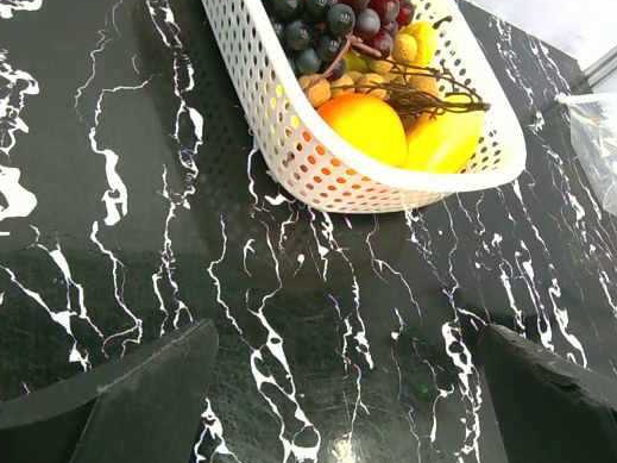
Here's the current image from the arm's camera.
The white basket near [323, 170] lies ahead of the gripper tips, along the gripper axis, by 16.0 centimetres.
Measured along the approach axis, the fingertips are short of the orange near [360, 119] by 19.9 centimetres.
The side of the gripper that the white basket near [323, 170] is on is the left.
